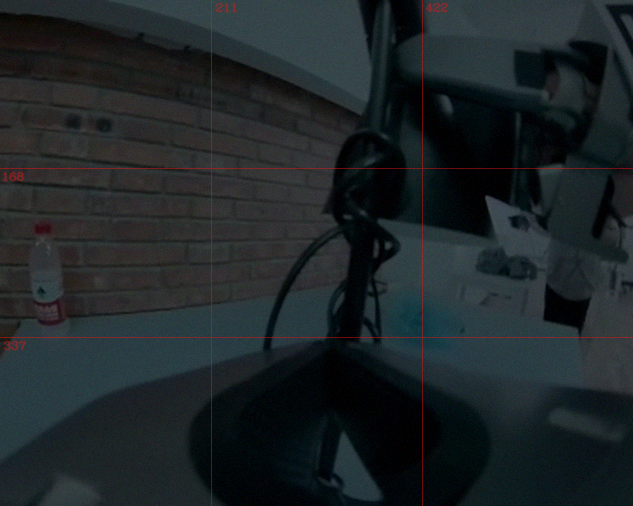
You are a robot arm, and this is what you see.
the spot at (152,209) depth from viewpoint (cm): 52.8
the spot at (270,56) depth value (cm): 49.8
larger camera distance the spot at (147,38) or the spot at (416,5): spot at (147,38)
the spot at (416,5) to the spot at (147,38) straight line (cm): 65.3
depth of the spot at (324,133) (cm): 80.4
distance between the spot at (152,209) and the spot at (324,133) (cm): 59.8
